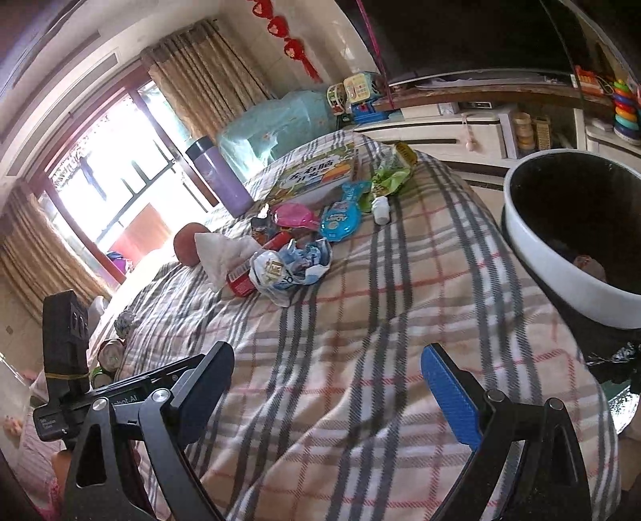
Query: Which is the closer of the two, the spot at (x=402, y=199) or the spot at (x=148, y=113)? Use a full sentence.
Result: In the depth comparison of the spot at (x=402, y=199) and the spot at (x=148, y=113), the closer one is the spot at (x=402, y=199).
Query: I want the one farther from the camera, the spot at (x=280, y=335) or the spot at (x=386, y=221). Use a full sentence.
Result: Between the spot at (x=280, y=335) and the spot at (x=386, y=221), the more distant from the lens is the spot at (x=386, y=221).
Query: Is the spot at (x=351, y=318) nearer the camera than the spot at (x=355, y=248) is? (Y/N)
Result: Y
